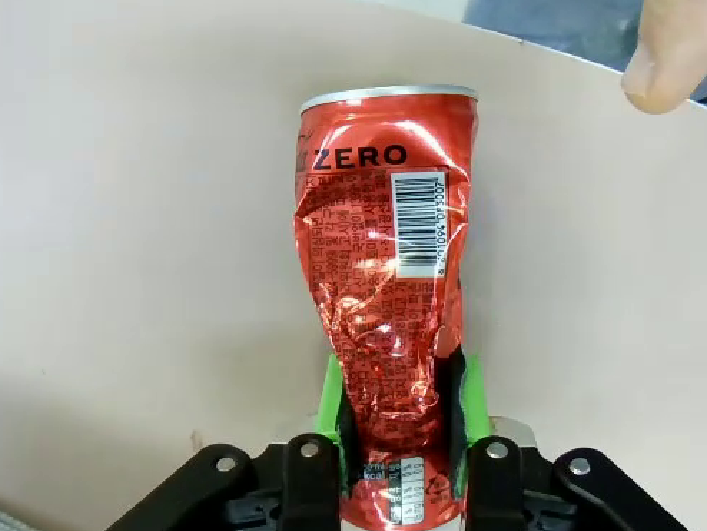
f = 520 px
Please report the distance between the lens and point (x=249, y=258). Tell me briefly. Somewhere near 0.175 m.
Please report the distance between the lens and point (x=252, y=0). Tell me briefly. Somewhere near 0.163 m.
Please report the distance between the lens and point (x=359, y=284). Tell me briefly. Somewhere near 0.131 m.
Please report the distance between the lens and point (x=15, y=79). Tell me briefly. Somewhere near 0.169 m.
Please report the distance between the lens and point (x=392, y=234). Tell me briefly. Somewhere near 0.128 m.
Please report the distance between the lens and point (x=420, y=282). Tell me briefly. Somewhere near 0.129 m.
